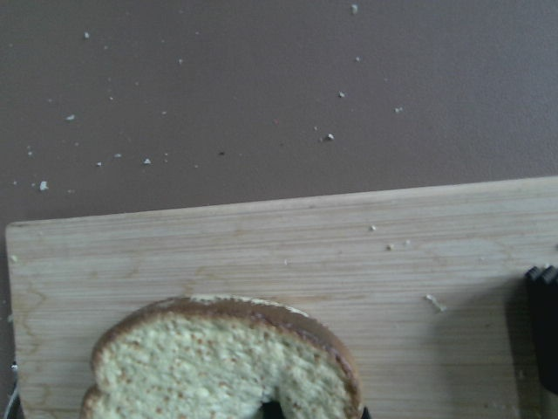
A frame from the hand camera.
The distance between the lens and the point at [335, 167] is 169mm.
Along the camera's viewing axis, the point at [127, 327] is 144mm out.
The z-distance from the camera to the point at [377, 247] is 152mm.
When the point at [336, 371] and the point at [75, 85] are compared by camera distance, the farther is the point at [75, 85].
In camera coordinates, the point at [30, 341] has a depth of 181mm.
The point at [145, 108] is at a depth of 189mm.
The real-world distance between the point at [377, 247] and the point at [75, 85] is approximately 162mm.
